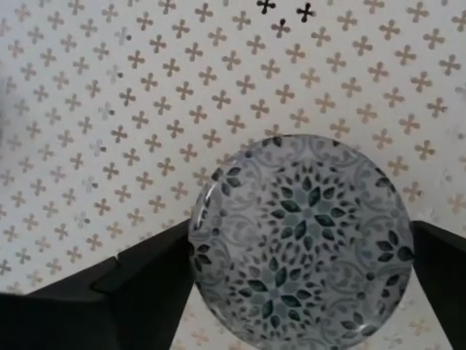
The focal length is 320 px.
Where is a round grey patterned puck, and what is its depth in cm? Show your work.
Location: (300, 242)
Edge pixels: (189, 242), (413, 242)
Size in pixels = 413 - 189 = 224 px
Real size ≈ 6.6 cm
Depth = focal length * real size / size in pixels = 320 * 6.6 / 224 = 9.4 cm
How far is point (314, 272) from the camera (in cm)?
9.2
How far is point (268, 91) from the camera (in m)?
0.124
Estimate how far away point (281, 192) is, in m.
0.092
